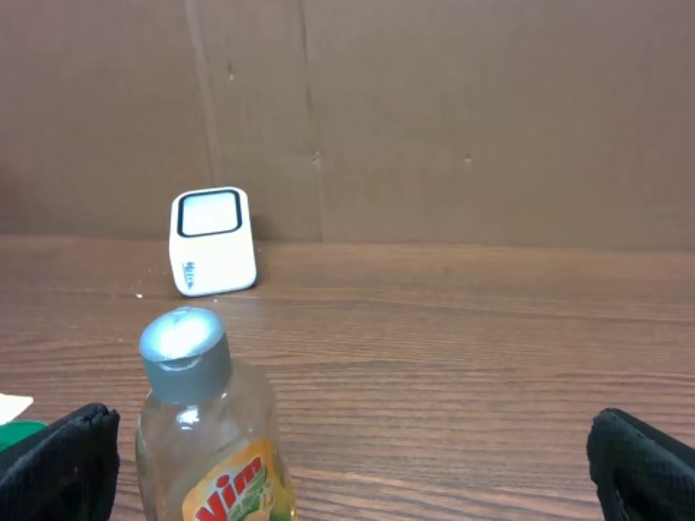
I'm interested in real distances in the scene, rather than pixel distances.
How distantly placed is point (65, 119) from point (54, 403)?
0.444 metres

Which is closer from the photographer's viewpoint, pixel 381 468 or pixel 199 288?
pixel 381 468

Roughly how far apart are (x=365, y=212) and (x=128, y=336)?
1.050 ft

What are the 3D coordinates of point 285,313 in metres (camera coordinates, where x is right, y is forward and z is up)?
(-0.063, 0.493, -0.055)

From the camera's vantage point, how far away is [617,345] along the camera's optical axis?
407 mm

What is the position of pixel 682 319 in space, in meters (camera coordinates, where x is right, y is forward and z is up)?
(0.321, 0.434, -0.056)

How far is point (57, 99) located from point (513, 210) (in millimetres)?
632

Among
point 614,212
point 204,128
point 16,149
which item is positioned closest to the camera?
point 614,212

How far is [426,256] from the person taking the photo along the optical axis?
0.592 metres

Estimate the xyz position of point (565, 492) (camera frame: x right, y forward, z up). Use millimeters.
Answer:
(134, 281, -143)

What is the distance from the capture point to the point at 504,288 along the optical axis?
0.510 metres

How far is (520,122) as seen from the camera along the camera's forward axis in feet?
1.759

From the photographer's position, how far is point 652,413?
333mm

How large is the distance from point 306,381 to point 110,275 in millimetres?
348

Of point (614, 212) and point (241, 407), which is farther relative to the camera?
point (614, 212)

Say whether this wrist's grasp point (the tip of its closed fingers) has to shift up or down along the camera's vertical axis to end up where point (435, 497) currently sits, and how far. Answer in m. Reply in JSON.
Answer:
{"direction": "down", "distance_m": 0.111}

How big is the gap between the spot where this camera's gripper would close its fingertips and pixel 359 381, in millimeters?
300

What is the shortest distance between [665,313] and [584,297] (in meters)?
0.074

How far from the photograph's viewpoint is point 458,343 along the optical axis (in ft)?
1.396

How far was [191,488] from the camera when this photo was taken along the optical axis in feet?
0.602

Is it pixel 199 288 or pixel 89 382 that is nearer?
pixel 89 382

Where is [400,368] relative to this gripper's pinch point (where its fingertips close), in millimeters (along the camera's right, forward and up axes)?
(42, 304, -57)

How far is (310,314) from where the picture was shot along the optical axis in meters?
0.487

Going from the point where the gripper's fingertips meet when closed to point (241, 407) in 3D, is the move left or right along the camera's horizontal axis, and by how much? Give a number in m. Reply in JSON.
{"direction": "left", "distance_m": 0.046}

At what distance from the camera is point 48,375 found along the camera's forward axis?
0.423m

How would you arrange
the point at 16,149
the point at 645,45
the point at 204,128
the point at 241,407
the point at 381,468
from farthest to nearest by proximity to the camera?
1. the point at 16,149
2. the point at 204,128
3. the point at 645,45
4. the point at 381,468
5. the point at 241,407

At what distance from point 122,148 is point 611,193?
0.646 meters
